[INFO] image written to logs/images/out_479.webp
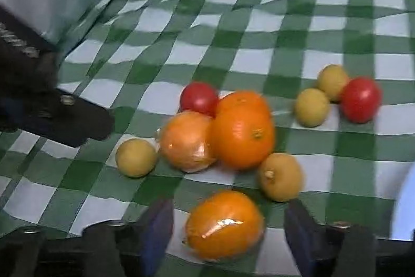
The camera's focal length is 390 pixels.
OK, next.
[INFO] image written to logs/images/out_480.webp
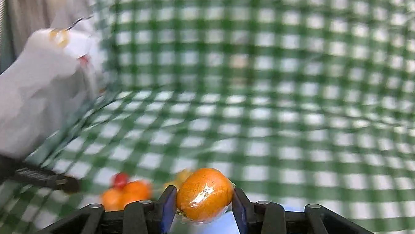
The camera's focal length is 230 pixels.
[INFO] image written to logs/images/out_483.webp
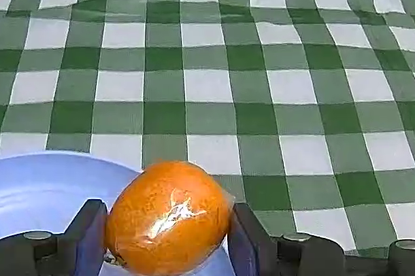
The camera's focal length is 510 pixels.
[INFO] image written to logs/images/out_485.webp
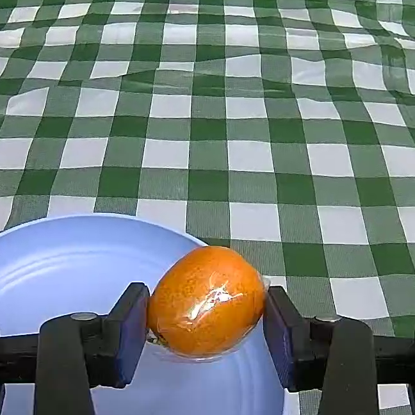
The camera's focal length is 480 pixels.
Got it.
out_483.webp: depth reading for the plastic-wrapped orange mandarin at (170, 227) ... 13 centimetres
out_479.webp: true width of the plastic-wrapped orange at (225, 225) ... 4 centimetres
